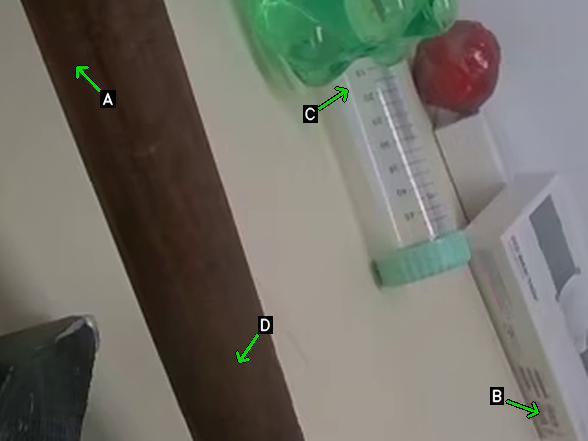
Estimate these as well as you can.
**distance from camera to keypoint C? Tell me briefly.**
Estimated at 11.2 in.

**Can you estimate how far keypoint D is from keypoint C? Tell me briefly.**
It comes to 8.6 in.

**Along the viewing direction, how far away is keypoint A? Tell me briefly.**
About 2.7 in.

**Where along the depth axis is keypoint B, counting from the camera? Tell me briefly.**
20.1 in, roughly.

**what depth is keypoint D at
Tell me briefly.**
About 3.1 in from the camera.

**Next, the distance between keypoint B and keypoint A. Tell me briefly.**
That's roughly 19.8 in.

